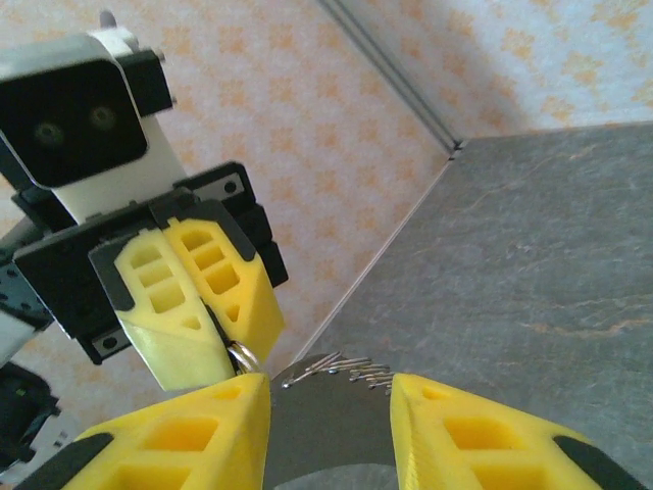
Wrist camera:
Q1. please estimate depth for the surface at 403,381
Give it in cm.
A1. ~8.4 cm

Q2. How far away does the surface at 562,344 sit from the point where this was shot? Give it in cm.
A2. ~41.3 cm

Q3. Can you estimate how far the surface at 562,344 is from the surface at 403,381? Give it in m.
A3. ~0.407 m

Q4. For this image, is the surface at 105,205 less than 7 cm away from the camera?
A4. no

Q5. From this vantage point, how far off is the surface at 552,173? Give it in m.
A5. ~0.584 m

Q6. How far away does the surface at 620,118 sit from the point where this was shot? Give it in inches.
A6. ~21.4 in

